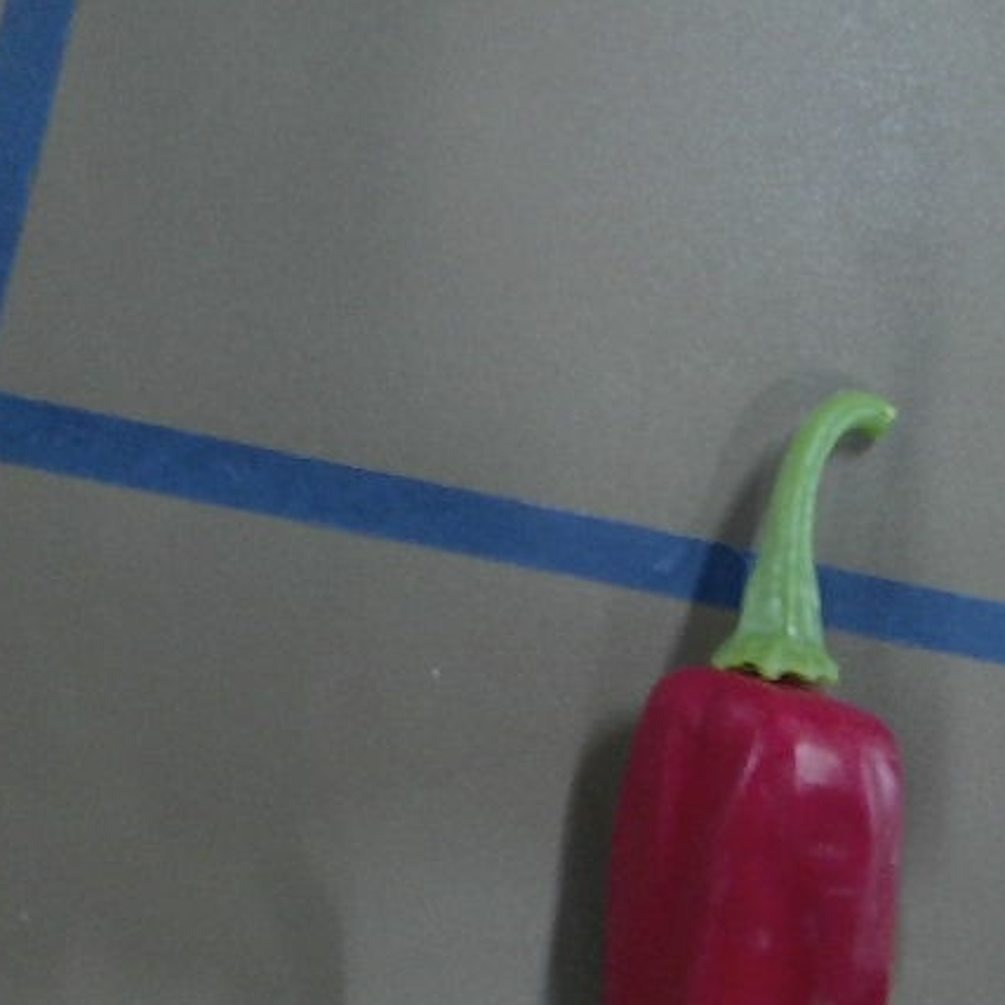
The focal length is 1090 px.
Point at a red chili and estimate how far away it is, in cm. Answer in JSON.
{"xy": [756, 839], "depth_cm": 13.4}
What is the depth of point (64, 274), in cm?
16.2
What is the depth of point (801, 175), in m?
0.18
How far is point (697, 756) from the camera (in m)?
0.14
